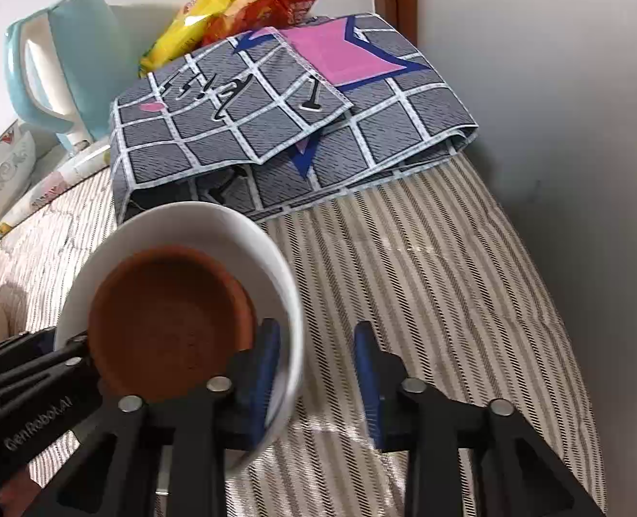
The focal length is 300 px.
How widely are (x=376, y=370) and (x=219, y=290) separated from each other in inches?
2.70

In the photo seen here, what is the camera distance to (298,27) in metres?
0.200

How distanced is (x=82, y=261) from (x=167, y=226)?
0.147m

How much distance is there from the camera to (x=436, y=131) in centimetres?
16.0

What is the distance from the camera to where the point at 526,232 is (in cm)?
29.2

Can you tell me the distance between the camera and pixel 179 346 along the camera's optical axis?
0.111 meters

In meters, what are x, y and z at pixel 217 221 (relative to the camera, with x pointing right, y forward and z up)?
(-0.044, 0.123, 0.016)

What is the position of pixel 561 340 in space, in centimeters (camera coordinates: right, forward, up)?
(14.2, 12.6, -4.9)

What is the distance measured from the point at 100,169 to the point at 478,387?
0.388 meters

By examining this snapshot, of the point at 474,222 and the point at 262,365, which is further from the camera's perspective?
the point at 474,222

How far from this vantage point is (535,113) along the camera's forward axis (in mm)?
212

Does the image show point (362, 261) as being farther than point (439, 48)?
No

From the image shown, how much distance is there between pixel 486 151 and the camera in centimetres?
32.1

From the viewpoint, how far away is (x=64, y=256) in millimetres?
202

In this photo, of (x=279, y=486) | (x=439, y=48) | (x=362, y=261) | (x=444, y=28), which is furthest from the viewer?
(x=439, y=48)

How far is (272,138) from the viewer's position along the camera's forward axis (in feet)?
0.596

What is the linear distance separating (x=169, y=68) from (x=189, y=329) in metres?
0.229

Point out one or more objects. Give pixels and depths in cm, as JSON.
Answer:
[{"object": "white bowl", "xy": [195, 224], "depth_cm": 12.8}, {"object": "folded grey checked cloth", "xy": [287, 118], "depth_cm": 18.6}, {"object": "brown clay bowl", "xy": [166, 320], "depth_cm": 11.5}]
